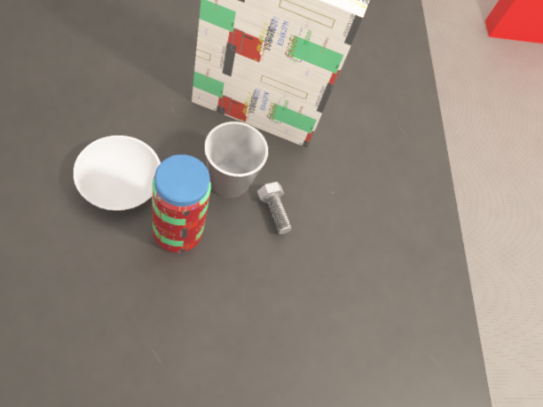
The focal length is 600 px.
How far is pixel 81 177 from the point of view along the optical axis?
0.81 metres

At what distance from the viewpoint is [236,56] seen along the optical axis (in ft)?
2.60

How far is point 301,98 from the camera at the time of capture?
819 mm

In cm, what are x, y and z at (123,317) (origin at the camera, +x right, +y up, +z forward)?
(-18.3, -14.2, 75.4)

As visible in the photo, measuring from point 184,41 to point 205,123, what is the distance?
15.9cm

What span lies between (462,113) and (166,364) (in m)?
1.50

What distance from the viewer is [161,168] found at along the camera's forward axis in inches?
26.87

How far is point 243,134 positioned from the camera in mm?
821

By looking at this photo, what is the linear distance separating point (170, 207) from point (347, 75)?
444 mm

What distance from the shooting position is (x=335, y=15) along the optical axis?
67.6 cm

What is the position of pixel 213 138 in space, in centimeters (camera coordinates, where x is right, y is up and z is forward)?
(-7.8, 8.7, 80.6)

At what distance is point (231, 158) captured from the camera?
2.839 feet

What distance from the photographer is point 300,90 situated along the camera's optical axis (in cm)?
80.5

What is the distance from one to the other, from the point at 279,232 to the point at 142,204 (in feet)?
0.63

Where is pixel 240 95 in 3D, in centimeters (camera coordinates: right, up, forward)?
(-4.5, 15.5, 85.9)

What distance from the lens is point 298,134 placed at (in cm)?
89.0

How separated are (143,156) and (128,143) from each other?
27 mm
